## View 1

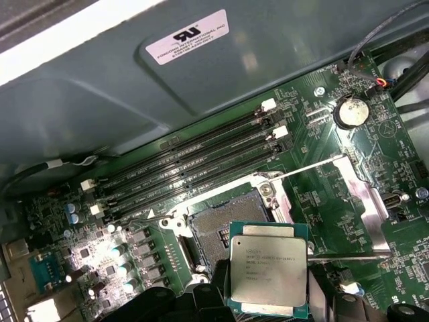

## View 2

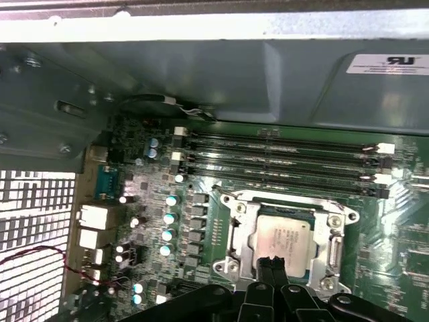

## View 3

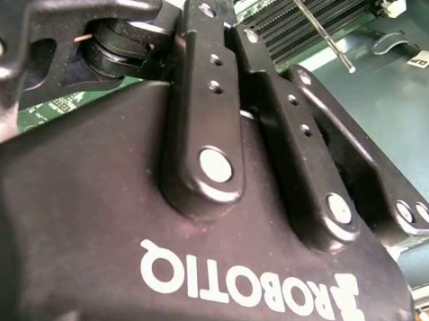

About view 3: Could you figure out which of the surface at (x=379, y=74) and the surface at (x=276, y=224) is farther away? The surface at (x=379, y=74) sits farther back.
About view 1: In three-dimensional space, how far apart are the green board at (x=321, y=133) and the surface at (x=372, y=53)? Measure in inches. Roughly 3.0 inches.
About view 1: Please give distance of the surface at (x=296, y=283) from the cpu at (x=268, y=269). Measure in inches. roughly 0.6 inches
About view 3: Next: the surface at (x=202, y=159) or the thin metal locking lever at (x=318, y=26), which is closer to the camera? It looks like the surface at (x=202, y=159) is nearer.
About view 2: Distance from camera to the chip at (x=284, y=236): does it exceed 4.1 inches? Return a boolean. true
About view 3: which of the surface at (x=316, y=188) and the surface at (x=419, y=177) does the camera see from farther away Farther: the surface at (x=419, y=177)
